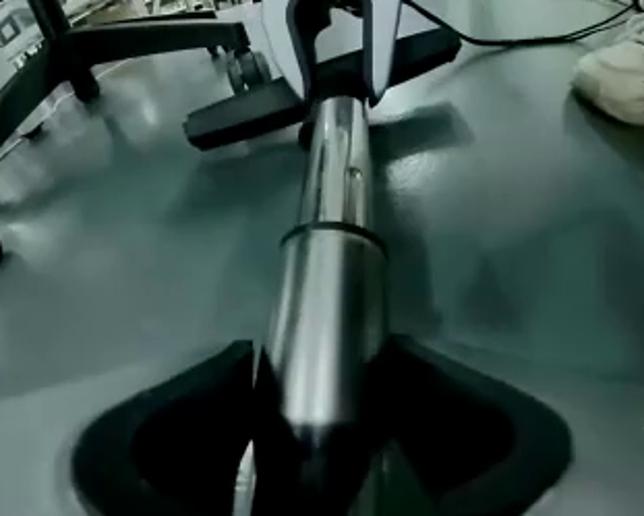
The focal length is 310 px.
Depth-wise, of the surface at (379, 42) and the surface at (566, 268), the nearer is the surface at (566, 268).
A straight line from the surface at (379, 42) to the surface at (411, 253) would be 14.7 cm long.
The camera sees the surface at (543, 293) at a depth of 14.7 cm.
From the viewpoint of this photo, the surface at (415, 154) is 22.5 cm away.
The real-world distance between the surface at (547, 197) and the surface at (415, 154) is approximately 9.9 cm.
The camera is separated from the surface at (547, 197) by 17.9 cm.
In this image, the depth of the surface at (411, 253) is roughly 17.6 cm.
